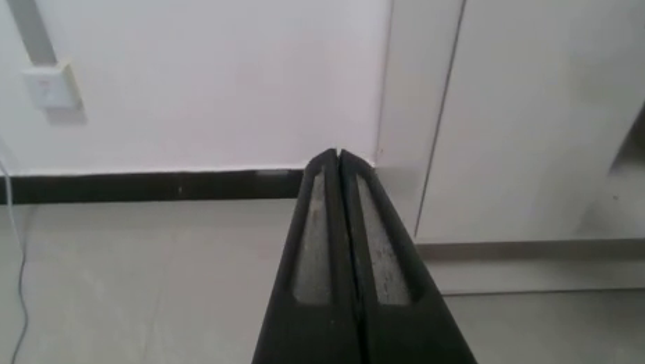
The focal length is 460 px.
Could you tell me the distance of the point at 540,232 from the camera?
0.61 metres

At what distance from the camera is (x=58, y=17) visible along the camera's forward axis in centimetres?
59.5

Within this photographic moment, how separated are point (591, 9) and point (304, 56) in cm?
36.8

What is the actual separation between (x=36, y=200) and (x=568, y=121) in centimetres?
81.6

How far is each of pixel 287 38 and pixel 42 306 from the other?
52.9 centimetres

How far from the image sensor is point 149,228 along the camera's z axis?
74.6cm

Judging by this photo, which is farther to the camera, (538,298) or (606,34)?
(538,298)

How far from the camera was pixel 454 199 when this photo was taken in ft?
1.83

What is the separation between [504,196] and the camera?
565 millimetres

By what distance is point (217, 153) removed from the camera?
0.75m

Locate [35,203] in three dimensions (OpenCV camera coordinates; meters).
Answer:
(-0.507, 0.038, 0.763)

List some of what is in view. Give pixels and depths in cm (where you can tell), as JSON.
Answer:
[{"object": "tiled floor", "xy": [136, 318], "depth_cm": 62.8}, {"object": "grey cable", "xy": [21, 267]}, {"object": "wall socket", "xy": [50, 86], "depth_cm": 63.1}]

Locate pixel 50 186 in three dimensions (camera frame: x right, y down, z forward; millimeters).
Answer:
(-468, 8, 746)

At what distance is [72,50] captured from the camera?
2.044 feet

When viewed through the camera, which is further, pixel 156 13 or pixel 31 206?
pixel 31 206

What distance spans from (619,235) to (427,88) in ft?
1.23

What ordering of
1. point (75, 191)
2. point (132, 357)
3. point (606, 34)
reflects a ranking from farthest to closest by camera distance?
point (75, 191), point (132, 357), point (606, 34)

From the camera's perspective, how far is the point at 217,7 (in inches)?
24.09
